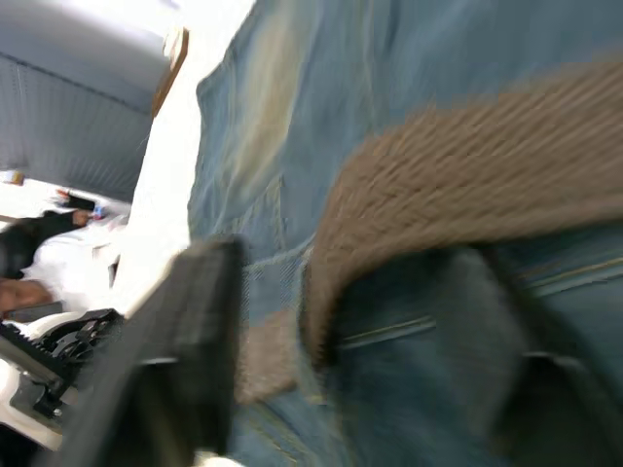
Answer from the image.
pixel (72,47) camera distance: 825 mm.
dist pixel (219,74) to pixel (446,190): 412 mm.
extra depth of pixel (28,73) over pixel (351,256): 772 mm.
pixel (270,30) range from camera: 327 mm.
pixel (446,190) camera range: 73 mm.
